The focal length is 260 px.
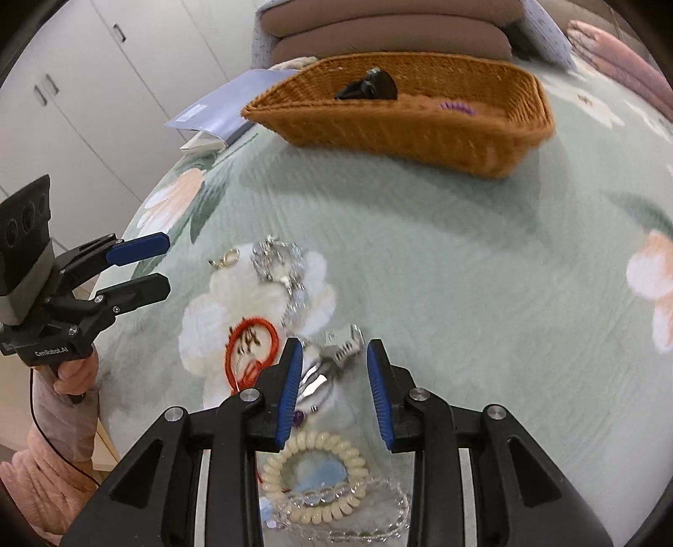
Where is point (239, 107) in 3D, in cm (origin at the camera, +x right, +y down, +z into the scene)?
(-16.0, -29.0, 34.3)

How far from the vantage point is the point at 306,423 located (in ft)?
0.411

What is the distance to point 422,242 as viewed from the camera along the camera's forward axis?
15.7 centimetres

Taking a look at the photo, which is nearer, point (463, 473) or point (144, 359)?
point (463, 473)

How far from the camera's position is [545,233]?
13.1cm

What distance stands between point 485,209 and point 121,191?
3.863 feet

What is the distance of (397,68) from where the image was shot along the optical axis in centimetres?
23.1

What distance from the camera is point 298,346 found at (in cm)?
11.1

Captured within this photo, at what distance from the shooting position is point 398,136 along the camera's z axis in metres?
0.168

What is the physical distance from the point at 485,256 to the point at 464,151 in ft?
0.242

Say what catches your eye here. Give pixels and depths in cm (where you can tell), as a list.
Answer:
- clear bead strand (358,526)
- floral bedspread (463,261): 14.2 cm
- cream coil bracelet (313,480)
- purple hair tie (457,105)
- red cord bracelet (250,345)
- silver chain (280,263)

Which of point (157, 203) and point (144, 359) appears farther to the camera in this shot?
point (157, 203)

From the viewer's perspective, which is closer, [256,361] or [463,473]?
[463,473]

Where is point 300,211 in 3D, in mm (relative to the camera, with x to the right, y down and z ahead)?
(-28, -56, 202)

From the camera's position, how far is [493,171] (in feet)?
0.496

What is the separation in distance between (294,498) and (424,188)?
0.709ft

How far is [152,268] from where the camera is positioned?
0.786 ft
